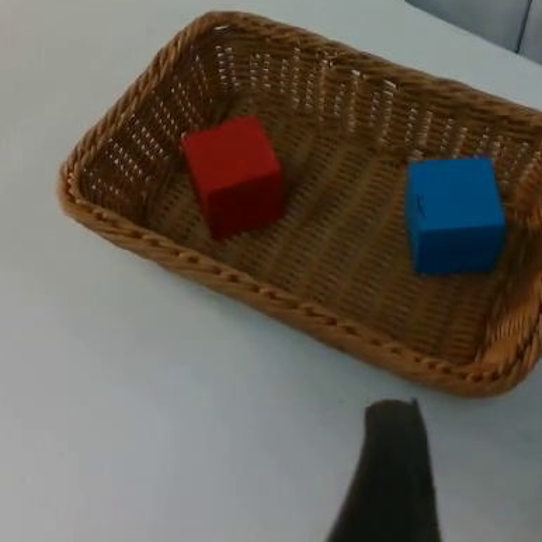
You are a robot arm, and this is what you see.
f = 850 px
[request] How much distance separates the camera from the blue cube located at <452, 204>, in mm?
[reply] That's 485 mm.
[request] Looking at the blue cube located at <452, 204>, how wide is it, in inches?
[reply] 2.2 in or so.
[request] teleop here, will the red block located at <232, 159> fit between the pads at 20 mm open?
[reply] Nope
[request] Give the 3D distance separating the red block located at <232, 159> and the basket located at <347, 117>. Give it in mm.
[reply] I get 103 mm.
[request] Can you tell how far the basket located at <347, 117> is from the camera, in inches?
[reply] That's 22.7 in.
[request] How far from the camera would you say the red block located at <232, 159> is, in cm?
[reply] Depth: 51.0 cm.
